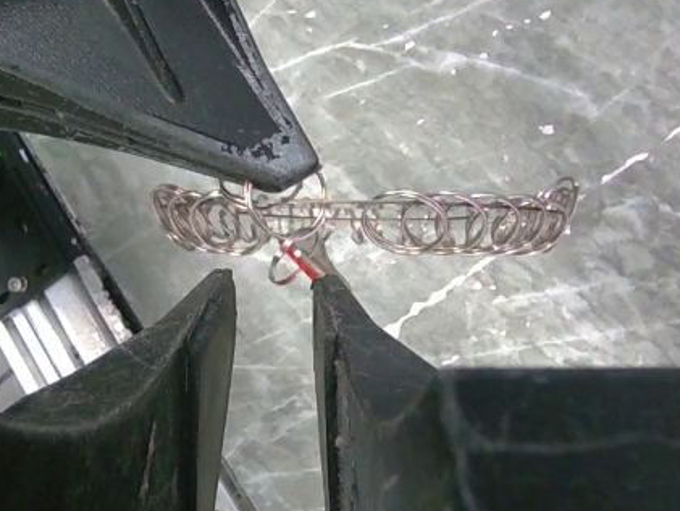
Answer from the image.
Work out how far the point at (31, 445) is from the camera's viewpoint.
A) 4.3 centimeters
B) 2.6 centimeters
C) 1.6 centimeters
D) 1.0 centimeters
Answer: A) 4.3 centimeters
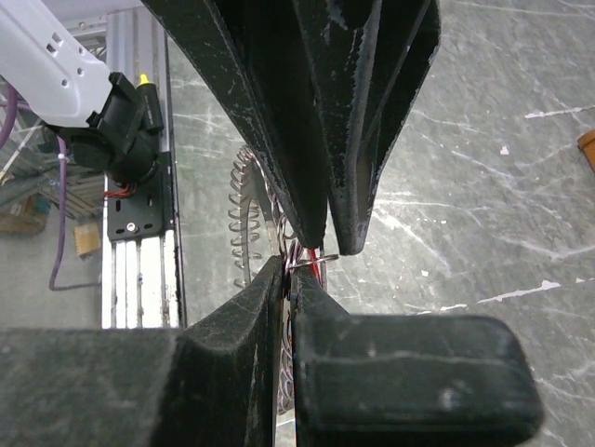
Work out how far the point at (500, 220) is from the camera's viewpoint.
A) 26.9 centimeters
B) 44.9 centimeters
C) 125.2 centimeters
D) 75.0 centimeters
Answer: B) 44.9 centimeters
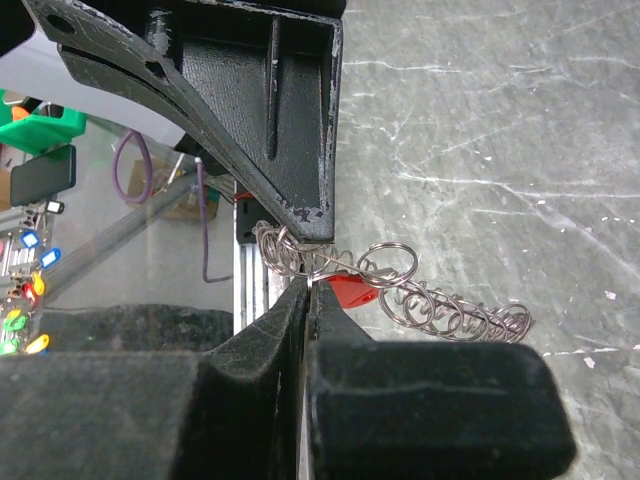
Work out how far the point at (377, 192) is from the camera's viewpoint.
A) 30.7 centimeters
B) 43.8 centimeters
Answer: B) 43.8 centimeters
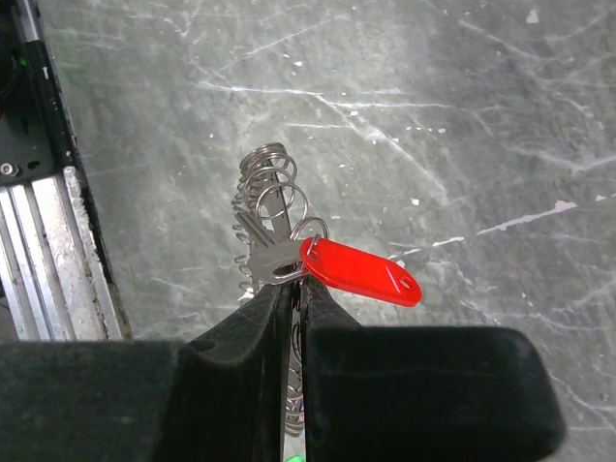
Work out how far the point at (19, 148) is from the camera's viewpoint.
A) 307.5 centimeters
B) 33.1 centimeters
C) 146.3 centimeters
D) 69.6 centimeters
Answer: B) 33.1 centimeters
